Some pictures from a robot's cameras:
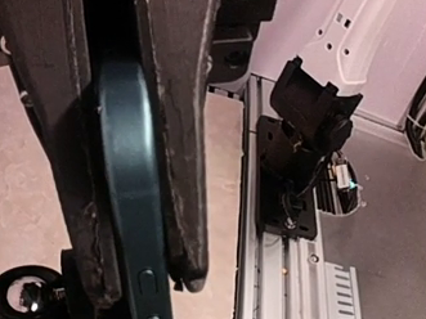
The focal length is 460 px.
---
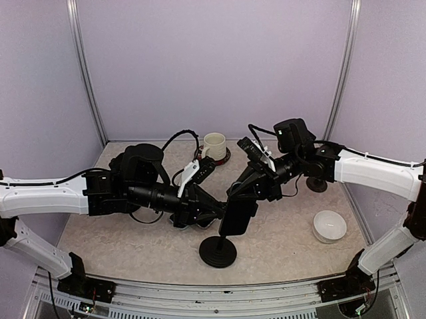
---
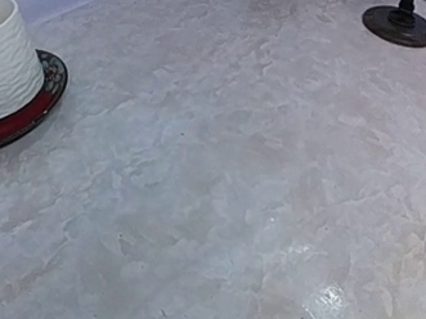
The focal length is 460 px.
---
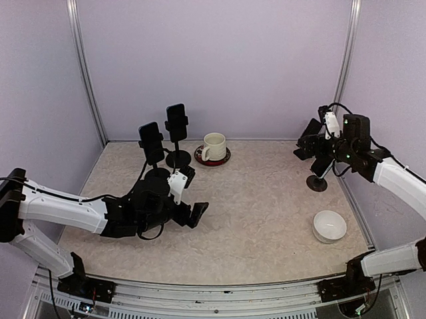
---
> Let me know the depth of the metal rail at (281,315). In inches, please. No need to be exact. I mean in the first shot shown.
about 16 inches
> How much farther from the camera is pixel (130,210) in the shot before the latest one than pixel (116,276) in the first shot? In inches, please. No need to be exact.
9 inches
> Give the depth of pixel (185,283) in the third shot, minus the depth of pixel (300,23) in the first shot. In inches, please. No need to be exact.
-15 inches
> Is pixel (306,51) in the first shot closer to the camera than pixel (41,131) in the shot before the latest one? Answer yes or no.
no
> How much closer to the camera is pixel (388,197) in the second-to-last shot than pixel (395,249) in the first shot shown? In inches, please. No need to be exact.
8 inches
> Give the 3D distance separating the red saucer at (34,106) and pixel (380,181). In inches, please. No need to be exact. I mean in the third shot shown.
about 12 inches
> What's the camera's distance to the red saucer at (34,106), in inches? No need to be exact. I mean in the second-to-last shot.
about 15 inches
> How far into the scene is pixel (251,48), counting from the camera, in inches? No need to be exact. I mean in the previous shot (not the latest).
about 18 inches
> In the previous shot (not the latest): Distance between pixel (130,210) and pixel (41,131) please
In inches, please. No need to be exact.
about 5 inches
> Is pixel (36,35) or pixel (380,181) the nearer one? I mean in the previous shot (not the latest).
pixel (380,181)
